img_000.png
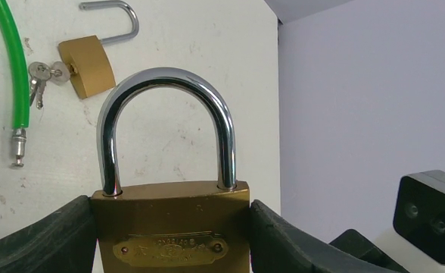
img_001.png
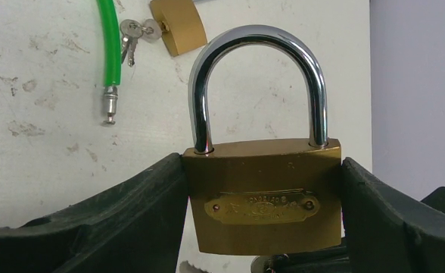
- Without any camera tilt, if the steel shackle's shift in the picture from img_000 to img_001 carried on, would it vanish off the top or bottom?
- Top
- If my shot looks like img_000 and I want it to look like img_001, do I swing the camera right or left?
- Left
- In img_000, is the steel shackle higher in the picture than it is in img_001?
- No
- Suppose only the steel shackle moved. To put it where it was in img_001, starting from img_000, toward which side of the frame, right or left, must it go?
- Right
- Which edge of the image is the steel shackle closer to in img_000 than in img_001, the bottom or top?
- Bottom
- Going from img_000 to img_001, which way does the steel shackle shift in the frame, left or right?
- Right
